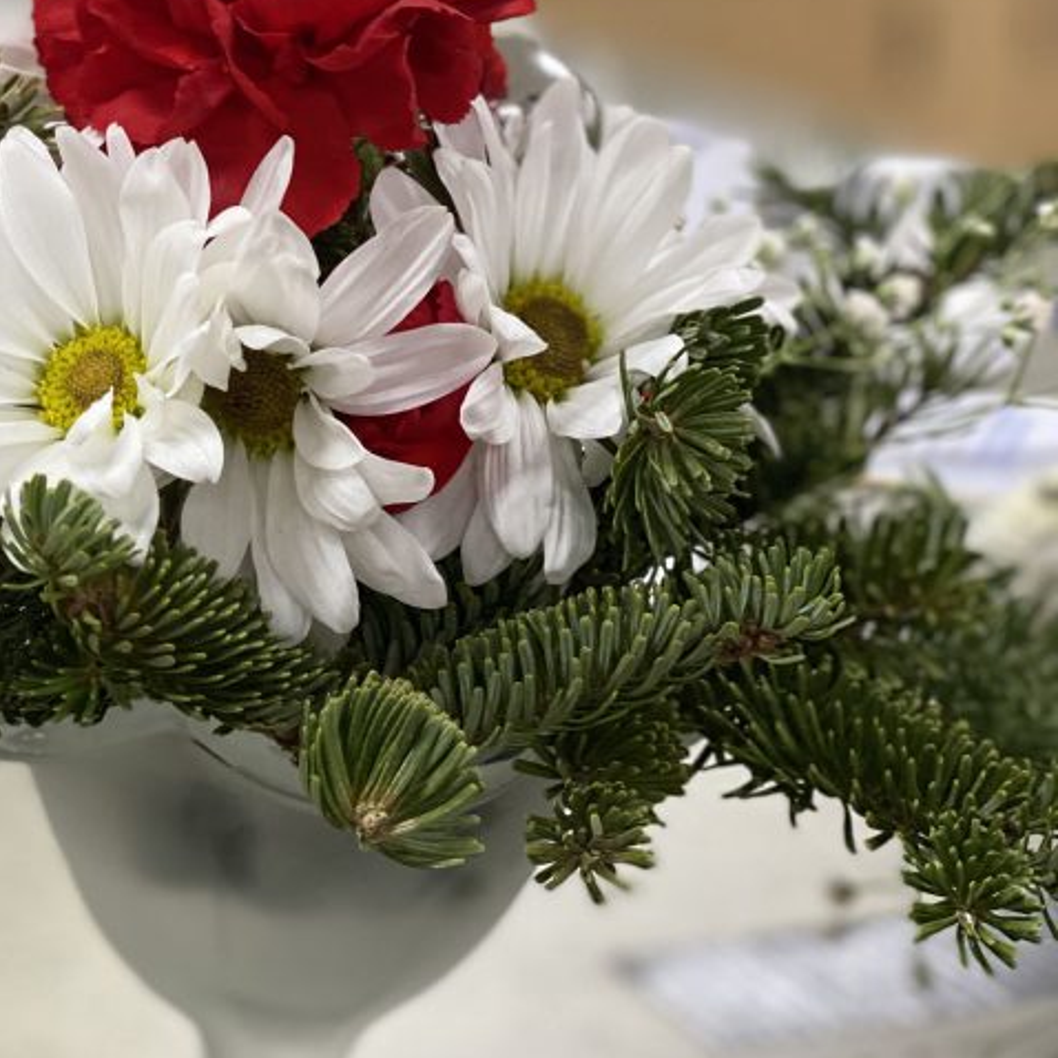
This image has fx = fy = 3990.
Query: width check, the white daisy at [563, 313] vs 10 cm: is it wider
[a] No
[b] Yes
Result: [a] No
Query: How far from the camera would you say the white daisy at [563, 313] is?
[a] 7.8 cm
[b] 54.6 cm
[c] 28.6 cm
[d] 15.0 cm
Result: [b] 54.6 cm
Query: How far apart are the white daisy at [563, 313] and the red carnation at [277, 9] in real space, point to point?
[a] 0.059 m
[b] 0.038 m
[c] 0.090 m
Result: [a] 0.059 m
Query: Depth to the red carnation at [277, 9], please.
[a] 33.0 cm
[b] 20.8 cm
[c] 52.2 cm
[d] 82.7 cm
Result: [c] 52.2 cm
